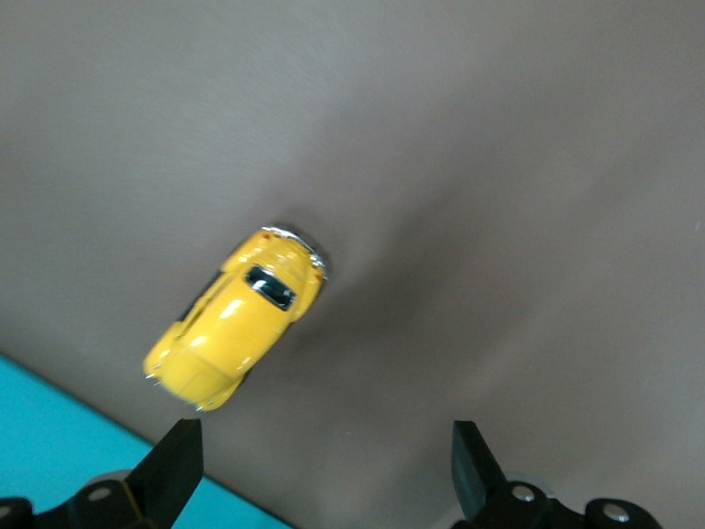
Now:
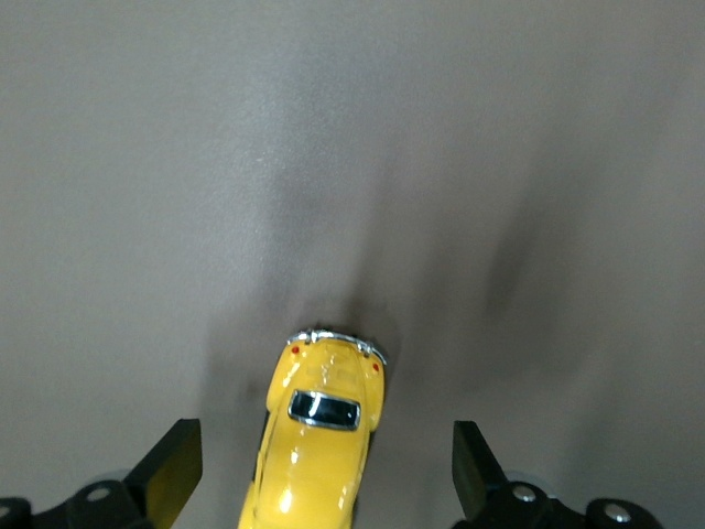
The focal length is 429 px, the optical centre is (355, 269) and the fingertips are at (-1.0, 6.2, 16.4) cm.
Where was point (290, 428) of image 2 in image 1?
[240, 286]
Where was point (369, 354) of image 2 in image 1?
[317, 266]
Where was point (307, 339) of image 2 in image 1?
[278, 234]
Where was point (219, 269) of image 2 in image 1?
[241, 155]
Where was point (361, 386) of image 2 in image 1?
[302, 285]
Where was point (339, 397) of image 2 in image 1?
[284, 283]
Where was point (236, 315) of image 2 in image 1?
[232, 190]
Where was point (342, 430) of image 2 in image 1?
[275, 305]
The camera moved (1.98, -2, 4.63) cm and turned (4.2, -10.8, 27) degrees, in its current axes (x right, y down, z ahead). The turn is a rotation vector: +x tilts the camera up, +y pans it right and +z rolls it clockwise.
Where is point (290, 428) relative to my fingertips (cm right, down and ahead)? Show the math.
Match in image 1: (240, 286)
Lens distortion: small
Corrected for the turn = (240, 286) rotated by (-4.2, 10.8, -27) degrees = (347, 347)
Disparity in y = 347 - 428 = -81 px
Pixels from centre = 347 - 269 = 78 px
Depth = (focal length · move down - pixels from centre · move ahead) / disparity = (429 · (-2) - 78 · 4.63) / (-81) = (-858 - 361.14) / (-81) = -1219.14 / (-81) = 15.1 cm
Right of the camera = (x - centre x) · depth / focal length = (290 - 355) · 15.1 / 429 = -2.3 cm
Down from the camera = (y - centre y) · depth / focal length = (428 - 269) · 15.1 / 429 = 5.6 cm
Offset = (right, down, depth) - fingertips = (-2.3, 5.6, 15.1) - (-1.0, 6.2, 16.4) = (-1.3, -0.6, -1.3) cm
Between the fingers? yes
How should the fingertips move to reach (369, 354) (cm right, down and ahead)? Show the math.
Match in image 1: (317, 266)
Lens distortion: small
Corrected for the turn = (317, 266) rotated by (-4.2, 10.8, -27) degrees = (405, 295)
Disparity in y = 295 - 354 = -59 px
Pixels from centre = 295 - 269 = 26 px
Depth = (focal length · move down - pixels from centre · move ahead) / disparity = (429 · (-2) - 26 · 4.63) / (-59) = (-858 - 120.38) / (-59) = -978.38 / (-59) = 16.6 cm
Right of the camera = (x - centre x) · depth / focal length = (369 - 355) · 16.6 / 429 = 0.5 cm
Down from the camera = (y - centre y) · depth / focal length = (354 - 269) · 16.6 / 429 = 3.3 cm
Offset = (right, down, depth) - fingertips = (0.5, 3.3, 16.6) - (-1.0, 6.2, 16.4) = (1.5, -2.9, 0.2) cm
Between the fingers? no
